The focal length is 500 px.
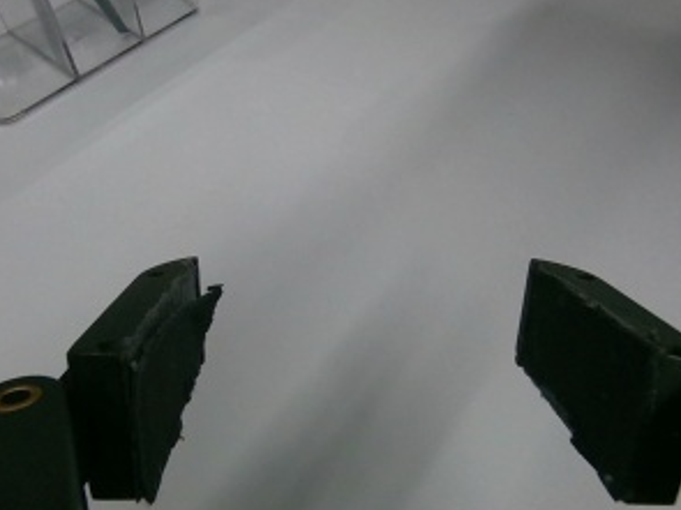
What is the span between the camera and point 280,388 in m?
0.171

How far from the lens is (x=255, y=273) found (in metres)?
0.195

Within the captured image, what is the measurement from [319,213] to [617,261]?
127mm

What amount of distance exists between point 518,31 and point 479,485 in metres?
0.254

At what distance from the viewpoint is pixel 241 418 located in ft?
0.539

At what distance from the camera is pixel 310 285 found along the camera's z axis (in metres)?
0.194

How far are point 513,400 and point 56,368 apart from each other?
0.521 ft

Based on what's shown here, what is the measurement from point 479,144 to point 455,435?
0.139 meters

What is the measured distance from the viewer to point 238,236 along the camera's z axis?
0.666 ft

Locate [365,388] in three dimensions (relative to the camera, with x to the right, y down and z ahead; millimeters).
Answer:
(9, 47, 174)

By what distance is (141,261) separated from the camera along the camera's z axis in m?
0.192

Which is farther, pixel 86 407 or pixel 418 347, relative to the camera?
pixel 418 347

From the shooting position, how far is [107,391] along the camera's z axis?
0.215 feet

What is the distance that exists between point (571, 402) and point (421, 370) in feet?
0.312

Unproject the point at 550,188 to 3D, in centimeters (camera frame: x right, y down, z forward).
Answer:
(9.6, -3.1, 23.3)

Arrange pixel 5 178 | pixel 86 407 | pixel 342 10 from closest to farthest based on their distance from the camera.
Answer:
1. pixel 86 407
2. pixel 5 178
3. pixel 342 10

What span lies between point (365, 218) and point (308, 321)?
0.054 meters

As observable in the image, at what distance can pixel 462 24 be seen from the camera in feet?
0.974

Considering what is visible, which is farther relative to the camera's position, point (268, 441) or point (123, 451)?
point (268, 441)

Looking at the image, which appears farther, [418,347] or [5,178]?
[5,178]

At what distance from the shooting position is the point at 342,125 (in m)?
0.242

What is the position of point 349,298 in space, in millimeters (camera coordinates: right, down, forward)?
(3, 17, 192)

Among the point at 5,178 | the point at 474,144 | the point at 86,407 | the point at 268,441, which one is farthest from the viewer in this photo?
the point at 474,144
